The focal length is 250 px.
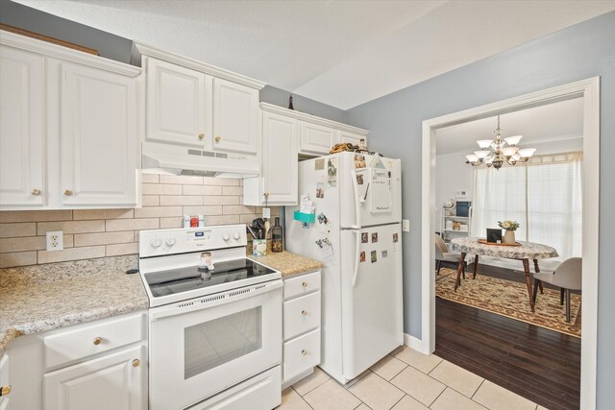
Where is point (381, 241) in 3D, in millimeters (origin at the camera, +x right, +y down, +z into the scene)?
(639, 313, 2162)

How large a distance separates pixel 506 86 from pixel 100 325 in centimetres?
293

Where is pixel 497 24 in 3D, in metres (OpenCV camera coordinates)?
(1.21, -1.15, 1.61)

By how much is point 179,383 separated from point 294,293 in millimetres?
838

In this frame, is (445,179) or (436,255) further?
(445,179)

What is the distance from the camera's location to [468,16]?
1.55 metres

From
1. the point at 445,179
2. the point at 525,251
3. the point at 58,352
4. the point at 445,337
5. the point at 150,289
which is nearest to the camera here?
the point at 58,352

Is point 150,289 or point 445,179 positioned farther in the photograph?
point 445,179

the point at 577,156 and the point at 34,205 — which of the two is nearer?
the point at 34,205

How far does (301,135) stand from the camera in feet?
7.61

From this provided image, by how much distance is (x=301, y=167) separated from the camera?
7.57ft

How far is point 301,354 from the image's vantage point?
6.28ft

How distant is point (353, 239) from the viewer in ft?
6.34

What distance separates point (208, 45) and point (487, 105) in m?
2.16

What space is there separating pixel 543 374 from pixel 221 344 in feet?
8.39

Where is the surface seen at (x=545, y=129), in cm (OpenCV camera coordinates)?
(372, -119, 395)

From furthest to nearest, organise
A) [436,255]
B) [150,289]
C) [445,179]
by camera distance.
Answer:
[445,179] → [436,255] → [150,289]

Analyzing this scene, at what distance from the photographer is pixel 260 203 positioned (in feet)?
6.77

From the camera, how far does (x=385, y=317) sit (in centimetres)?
222

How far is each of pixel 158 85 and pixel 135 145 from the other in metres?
0.39

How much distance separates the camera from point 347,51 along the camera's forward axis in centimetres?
192

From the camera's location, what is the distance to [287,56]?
1977 mm

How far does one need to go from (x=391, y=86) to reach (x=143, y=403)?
301 cm
